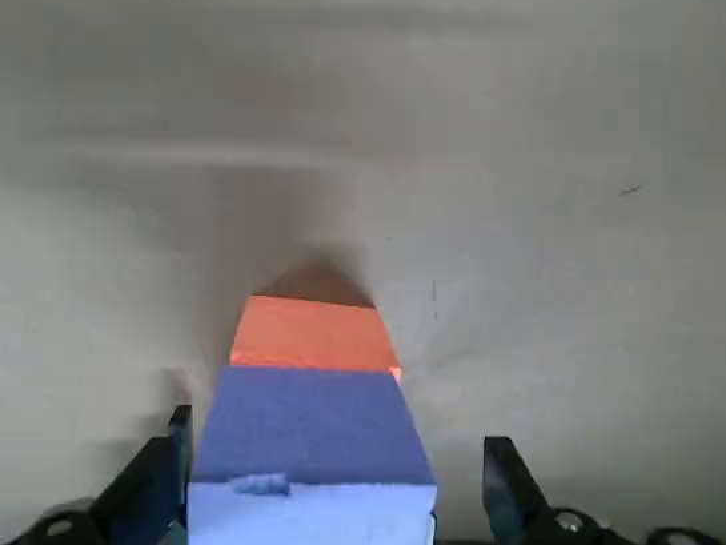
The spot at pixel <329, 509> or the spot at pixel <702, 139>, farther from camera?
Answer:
Seen from the camera, of the spot at pixel <329, 509> and the spot at pixel <702, 139> the further one is the spot at pixel <702, 139>.
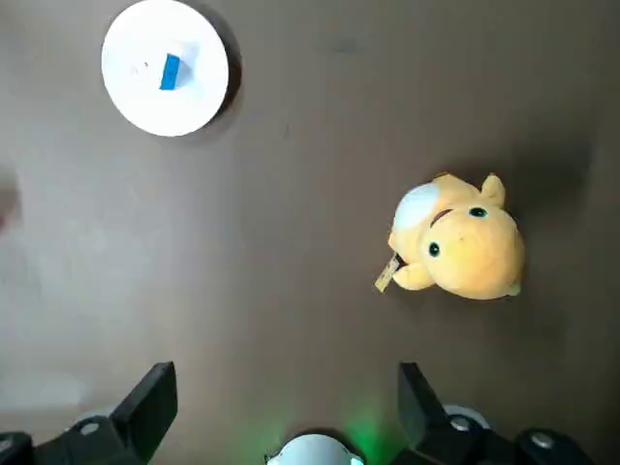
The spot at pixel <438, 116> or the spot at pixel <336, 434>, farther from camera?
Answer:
Seen from the camera, of the spot at pixel <438, 116> and the spot at pixel <336, 434> the further one is the spot at pixel <336, 434>.
